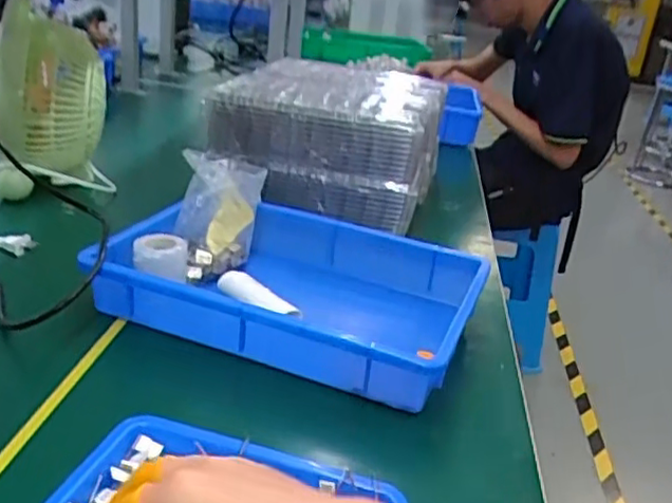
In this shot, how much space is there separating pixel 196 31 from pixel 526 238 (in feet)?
3.859

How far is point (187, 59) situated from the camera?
2.016 meters

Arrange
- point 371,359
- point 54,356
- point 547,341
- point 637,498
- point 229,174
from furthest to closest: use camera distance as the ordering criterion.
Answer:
1. point 547,341
2. point 637,498
3. point 229,174
4. point 54,356
5. point 371,359

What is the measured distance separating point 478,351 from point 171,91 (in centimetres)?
135.7

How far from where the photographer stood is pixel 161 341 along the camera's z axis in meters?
0.659

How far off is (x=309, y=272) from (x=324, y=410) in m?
0.247

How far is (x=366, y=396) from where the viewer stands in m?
0.606

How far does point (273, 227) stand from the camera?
2.704 feet

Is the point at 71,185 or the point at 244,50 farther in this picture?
the point at 244,50

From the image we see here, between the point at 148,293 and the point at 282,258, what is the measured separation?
0.723ft

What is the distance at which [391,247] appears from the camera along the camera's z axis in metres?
0.773

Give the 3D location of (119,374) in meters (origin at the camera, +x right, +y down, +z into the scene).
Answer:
(-0.192, 0.109, 0.610)

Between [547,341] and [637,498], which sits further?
[547,341]

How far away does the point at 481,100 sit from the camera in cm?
172.4

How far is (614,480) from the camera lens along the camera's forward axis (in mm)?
1720

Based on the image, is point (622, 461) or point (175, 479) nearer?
point (175, 479)

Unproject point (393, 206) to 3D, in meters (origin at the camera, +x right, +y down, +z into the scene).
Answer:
(0.078, -0.061, 0.931)

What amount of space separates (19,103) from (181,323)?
435 millimetres

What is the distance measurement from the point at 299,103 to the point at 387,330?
0.348 metres

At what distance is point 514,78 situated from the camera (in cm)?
184.0

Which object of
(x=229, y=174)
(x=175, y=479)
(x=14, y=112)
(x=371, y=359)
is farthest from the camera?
(x=14, y=112)

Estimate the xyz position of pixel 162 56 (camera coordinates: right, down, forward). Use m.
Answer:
(-0.461, -0.517, 1.821)

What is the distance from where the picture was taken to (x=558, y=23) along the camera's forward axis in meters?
1.569
